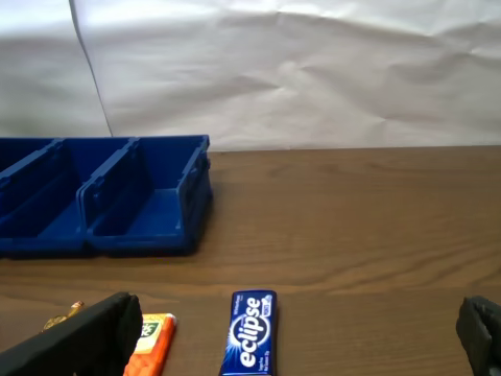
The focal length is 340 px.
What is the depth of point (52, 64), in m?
0.515
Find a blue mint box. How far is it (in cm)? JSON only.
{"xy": [253, 339], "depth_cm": 25.6}
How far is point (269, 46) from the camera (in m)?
0.516
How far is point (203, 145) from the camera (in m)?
0.420
